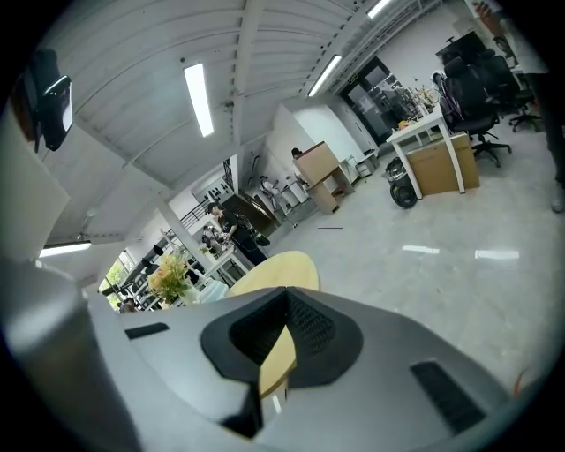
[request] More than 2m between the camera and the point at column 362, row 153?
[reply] Yes.
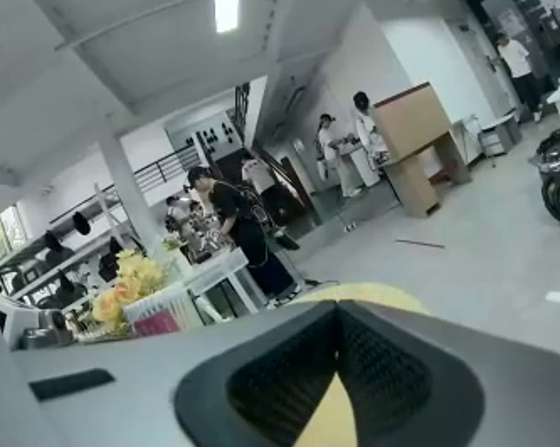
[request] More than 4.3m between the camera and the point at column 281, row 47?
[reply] No.
